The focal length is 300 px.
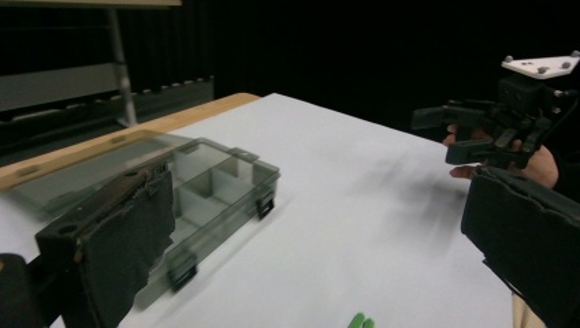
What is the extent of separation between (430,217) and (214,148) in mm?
292

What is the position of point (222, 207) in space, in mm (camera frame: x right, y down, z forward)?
(-79, 50, 346)

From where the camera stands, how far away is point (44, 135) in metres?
1.661

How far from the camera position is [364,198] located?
1.282 feet

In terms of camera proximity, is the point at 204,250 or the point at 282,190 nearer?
the point at 204,250

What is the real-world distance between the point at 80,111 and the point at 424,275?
91.30 inches

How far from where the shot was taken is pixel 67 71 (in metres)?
1.490

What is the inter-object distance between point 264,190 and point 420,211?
204mm

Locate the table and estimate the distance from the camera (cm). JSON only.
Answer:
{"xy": [398, 159], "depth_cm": 49.3}

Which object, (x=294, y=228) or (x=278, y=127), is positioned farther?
(x=278, y=127)

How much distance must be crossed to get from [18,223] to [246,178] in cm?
23.8

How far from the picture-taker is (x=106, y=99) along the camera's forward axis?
210.0 cm

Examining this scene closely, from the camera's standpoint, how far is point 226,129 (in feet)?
1.724

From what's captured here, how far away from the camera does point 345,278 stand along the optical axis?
0.280 m

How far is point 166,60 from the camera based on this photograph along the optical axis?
2420mm

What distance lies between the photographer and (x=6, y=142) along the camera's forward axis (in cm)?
156.4

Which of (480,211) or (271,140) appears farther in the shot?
(271,140)

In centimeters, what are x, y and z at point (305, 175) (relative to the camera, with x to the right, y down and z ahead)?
(2.2, 1.6, 42.5)
